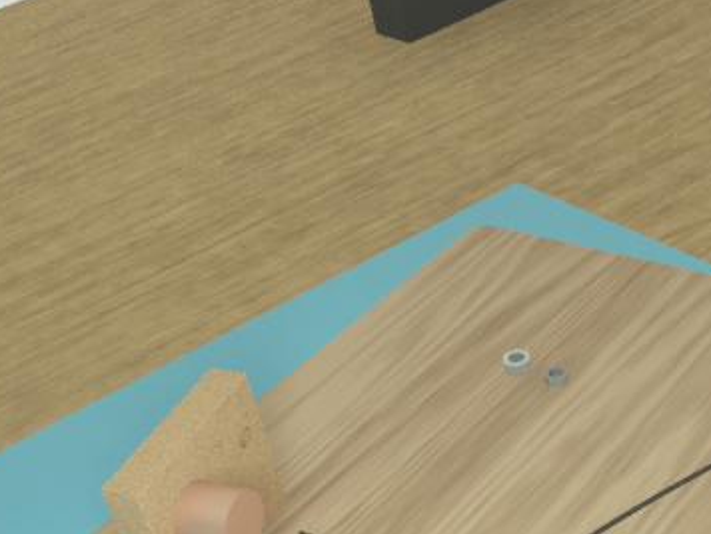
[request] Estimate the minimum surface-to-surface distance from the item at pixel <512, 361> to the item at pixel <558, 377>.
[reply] around 1.6 cm
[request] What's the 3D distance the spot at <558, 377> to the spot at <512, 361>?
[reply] around 4.5 cm
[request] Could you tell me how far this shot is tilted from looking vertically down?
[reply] around 60 degrees
